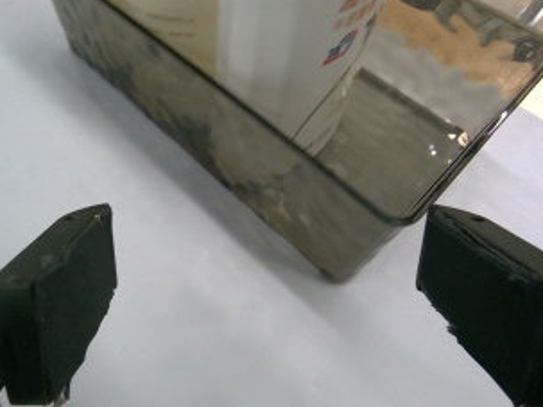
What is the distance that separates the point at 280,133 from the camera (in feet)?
0.527

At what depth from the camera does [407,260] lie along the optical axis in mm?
225

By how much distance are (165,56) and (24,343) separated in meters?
0.152

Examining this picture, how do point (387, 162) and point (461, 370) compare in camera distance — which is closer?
point (461, 370)

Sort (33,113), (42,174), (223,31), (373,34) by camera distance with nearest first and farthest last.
(223,31) < (42,174) < (33,113) < (373,34)

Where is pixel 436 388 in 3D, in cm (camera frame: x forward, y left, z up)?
(19.4, -7.8, -8.8)

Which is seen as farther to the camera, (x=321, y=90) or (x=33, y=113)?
(x=33, y=113)

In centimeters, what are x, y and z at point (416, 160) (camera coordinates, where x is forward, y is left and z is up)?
(26.1, -9.2, 2.8)

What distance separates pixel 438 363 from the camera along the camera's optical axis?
0.199m

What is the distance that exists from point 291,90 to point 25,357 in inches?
5.50

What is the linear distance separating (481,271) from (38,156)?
239 millimetres

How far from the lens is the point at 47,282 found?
63 millimetres

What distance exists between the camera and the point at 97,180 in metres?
0.223

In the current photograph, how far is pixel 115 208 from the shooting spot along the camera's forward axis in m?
0.216

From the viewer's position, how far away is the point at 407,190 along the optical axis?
0.814ft

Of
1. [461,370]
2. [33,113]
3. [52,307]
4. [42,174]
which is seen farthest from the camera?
[33,113]

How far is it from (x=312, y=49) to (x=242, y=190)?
8.8 centimetres

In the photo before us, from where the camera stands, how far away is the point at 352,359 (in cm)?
19.5

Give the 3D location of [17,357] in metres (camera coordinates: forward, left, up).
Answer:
(0.061, 0.043, -0.026)

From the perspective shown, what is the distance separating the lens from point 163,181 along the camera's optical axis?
0.229 m

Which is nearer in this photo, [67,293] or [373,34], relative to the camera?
[67,293]

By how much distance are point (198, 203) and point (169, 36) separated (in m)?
0.091

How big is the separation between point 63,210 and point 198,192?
7.7 centimetres
